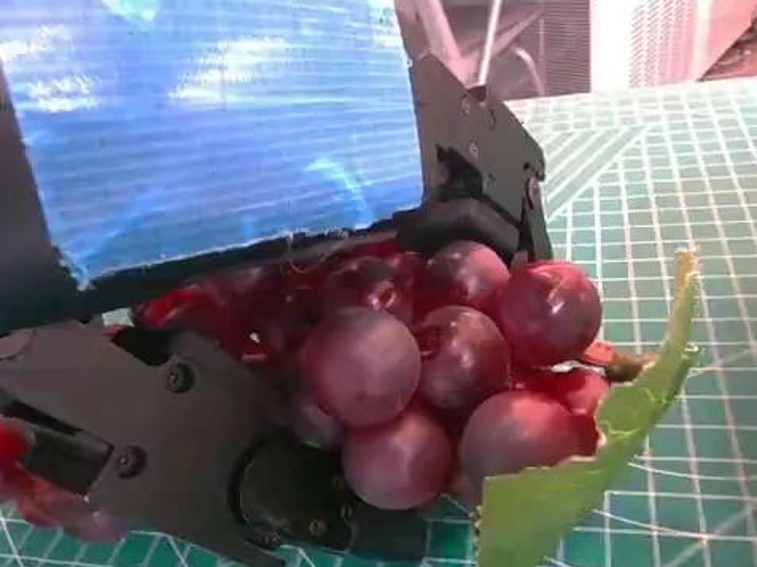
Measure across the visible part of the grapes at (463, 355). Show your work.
Actual size ≈ 1.8 cm
Edges: (463, 307), (463, 413)
Size in pixels = 413 − 307 = 106 px
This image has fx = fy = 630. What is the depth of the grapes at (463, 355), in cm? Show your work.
Depth = focal length × actual size / size in pixels = 630 × 1.8 / 106 = 10.7 cm
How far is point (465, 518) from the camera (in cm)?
14.1
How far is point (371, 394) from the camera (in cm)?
9.2
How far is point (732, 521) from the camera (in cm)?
12.9
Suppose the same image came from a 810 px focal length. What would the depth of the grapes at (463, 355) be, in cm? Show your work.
Depth = focal length × actual size / size in pixels = 810 × 1.8 / 106 = 13.8 cm
